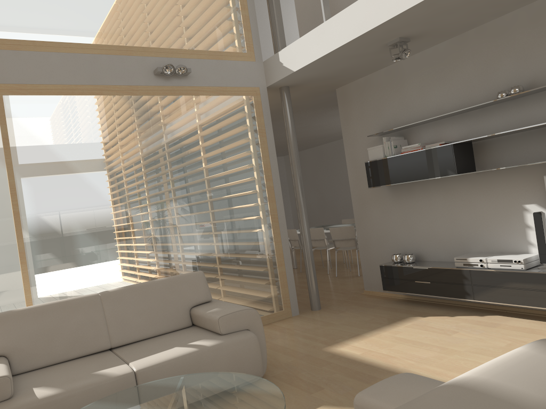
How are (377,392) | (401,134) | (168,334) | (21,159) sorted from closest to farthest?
(377,392) → (168,334) → (21,159) → (401,134)

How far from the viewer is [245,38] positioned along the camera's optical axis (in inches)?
214

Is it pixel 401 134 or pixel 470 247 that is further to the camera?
pixel 401 134

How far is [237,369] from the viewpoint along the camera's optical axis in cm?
335

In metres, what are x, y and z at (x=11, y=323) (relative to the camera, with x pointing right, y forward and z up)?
(-1.81, 3.28, -0.83)

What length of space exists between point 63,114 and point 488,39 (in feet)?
13.0

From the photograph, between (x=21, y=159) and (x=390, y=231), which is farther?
(x=390, y=231)

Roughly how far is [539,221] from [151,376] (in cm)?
334

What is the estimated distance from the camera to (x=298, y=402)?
313cm

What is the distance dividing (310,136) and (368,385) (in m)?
7.69

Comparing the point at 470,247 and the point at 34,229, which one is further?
the point at 470,247

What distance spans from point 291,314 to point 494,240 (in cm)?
232

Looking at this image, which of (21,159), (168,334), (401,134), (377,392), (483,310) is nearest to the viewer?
(377,392)

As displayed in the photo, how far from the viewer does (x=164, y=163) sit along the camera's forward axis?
483 centimetres

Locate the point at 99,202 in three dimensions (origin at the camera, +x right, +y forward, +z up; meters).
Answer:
(-1.64, 4.46, 0.02)

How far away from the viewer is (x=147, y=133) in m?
4.75

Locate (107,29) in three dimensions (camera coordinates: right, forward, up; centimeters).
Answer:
(-162, 462, 171)

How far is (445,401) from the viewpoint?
105 cm

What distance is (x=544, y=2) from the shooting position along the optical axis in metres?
3.90

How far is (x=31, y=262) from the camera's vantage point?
4.12 meters

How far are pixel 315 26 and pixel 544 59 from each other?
3.18 metres

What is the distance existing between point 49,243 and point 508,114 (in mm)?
4278

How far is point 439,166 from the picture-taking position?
461 centimetres
